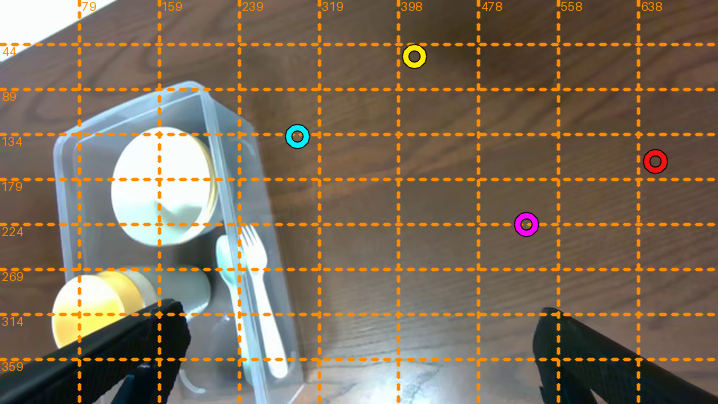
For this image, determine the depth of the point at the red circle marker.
30.0 cm
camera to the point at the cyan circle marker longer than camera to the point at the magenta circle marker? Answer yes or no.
Yes
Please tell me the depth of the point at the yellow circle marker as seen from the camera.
36.3 cm
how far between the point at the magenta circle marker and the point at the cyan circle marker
24.3 cm
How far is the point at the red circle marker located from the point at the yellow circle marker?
23.0 cm
